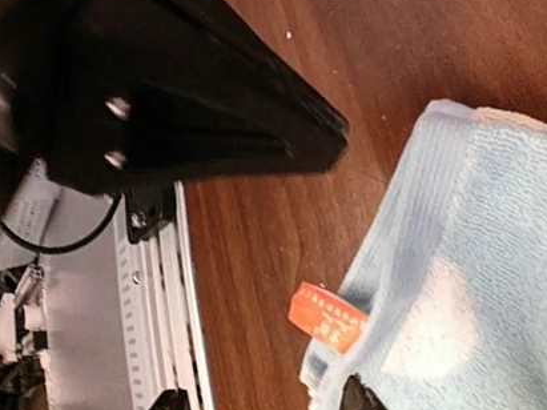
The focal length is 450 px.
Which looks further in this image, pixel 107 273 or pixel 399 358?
pixel 107 273

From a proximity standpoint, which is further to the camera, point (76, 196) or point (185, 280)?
point (76, 196)

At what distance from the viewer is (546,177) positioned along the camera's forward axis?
0.311 feet

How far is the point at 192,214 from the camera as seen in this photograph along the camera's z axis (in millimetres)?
281

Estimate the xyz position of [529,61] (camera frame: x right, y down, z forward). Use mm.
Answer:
(79, -43, 119)

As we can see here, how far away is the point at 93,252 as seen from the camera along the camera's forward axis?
1.453 ft

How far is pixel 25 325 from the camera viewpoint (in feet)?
2.263

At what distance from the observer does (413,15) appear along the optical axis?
156 mm

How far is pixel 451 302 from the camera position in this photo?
12.3 cm

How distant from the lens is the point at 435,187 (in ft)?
0.408

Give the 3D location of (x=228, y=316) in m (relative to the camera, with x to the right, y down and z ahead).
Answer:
(-0.024, 0.061, 0.241)

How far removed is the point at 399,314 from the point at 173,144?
8.6cm

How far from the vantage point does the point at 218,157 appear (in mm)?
126

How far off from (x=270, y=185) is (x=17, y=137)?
0.148m

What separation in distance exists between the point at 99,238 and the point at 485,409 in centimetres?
39.3

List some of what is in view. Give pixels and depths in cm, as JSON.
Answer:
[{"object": "tag", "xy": [326, 316], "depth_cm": 15.3}, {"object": "towel", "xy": [533, 318], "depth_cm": 10.1}]

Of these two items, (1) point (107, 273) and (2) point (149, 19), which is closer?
(2) point (149, 19)
